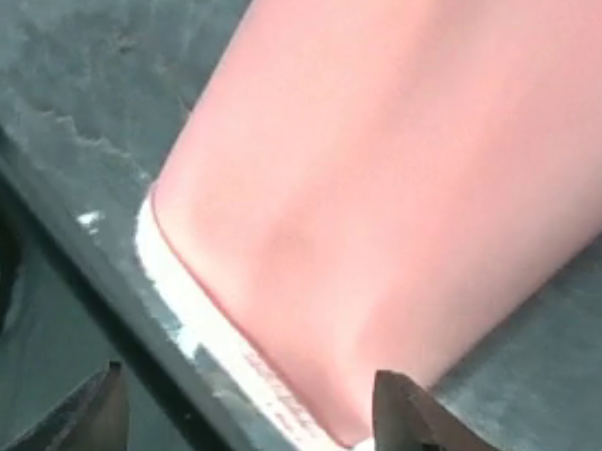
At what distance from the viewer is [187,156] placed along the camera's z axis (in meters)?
0.189

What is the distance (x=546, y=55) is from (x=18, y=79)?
0.632 feet

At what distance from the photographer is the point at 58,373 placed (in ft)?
0.972

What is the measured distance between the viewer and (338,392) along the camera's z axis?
0.177 meters

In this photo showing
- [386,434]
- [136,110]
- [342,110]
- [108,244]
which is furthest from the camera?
[108,244]

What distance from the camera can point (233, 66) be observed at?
17.8 centimetres

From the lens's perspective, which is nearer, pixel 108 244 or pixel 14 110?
pixel 108 244

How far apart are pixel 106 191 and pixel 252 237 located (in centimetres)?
9.0

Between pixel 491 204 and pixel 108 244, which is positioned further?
pixel 108 244

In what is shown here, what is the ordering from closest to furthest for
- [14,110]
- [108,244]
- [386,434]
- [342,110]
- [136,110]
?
[386,434], [342,110], [136,110], [108,244], [14,110]

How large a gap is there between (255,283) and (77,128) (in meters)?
0.105

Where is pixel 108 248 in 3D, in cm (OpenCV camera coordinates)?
(-6.0, 0.7, 26.2)

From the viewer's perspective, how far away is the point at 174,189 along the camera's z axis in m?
0.193

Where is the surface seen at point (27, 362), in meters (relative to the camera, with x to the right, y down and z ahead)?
(-0.101, 0.050, 0.309)

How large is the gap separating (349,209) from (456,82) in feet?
0.108

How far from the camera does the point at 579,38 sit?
135mm

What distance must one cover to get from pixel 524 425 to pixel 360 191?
0.059 m

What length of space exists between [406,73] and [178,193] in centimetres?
6.4

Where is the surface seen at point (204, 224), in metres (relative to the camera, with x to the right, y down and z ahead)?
(-0.021, 0.000, 0.189)

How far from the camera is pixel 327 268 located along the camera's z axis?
172 mm

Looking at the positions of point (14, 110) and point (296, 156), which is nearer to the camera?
point (296, 156)

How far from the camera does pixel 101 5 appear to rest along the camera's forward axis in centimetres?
23.9

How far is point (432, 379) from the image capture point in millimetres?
174
